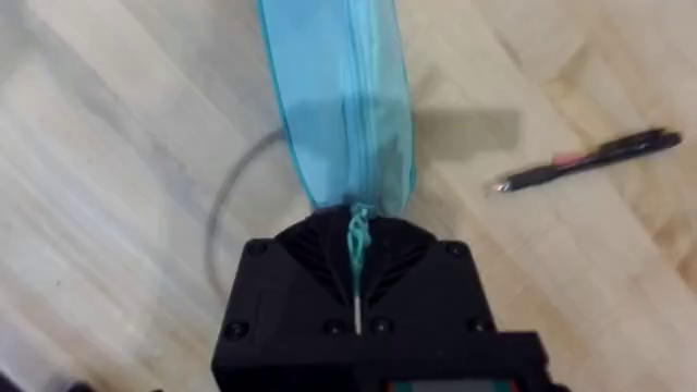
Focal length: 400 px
measured depth of the spot at (489, 204) (cm):
30
depth at the spot at (39, 157) (cm):
29
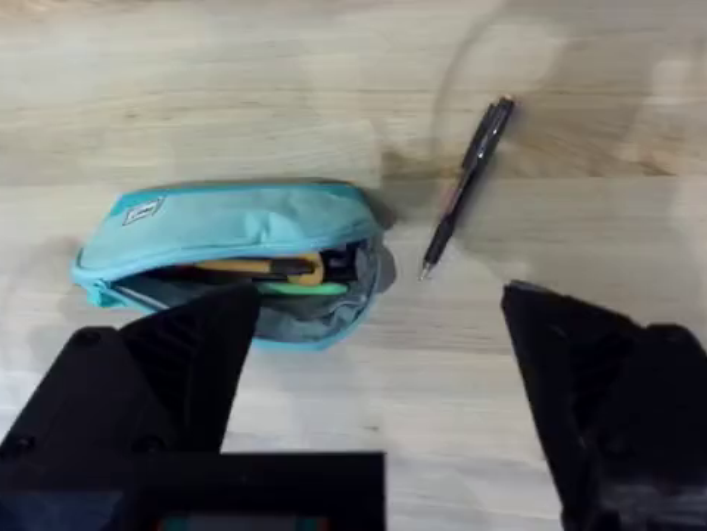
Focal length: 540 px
measured depth of the spot at (6, 174) (cm):
49
depth at the spot at (503, 236) (cm):
39
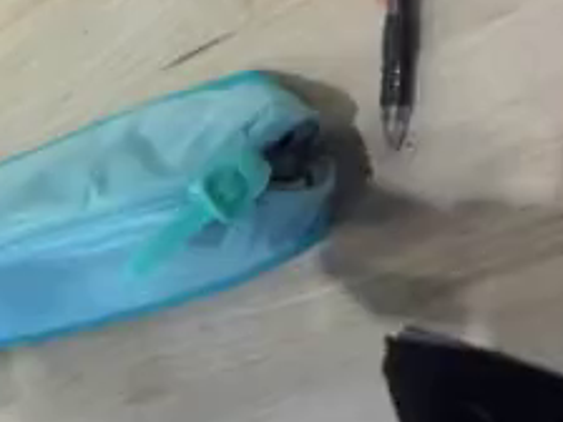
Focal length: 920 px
measured depth of the spot at (503, 59) (cm):
36
depth at the spot at (229, 167) (cm):
32
